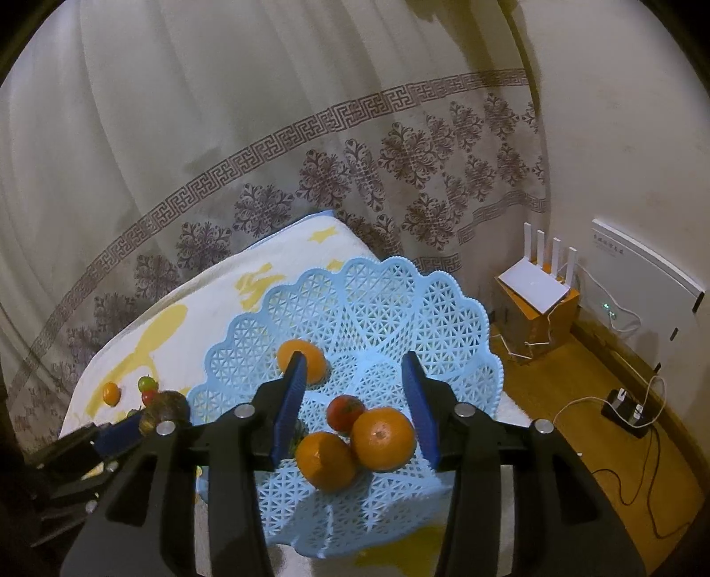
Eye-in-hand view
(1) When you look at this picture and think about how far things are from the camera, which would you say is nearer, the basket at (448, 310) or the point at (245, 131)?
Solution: the basket at (448, 310)
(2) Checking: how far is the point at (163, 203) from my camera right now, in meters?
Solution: About 0.453 meters.
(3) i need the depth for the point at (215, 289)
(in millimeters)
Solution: The point at (215, 289) sits about 432 millimeters away.
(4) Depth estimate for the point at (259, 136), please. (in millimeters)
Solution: That's 462 millimeters.
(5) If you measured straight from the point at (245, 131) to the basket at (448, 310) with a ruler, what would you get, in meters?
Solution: ~0.510 meters
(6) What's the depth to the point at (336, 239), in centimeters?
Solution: About 39.4 centimeters from the camera.
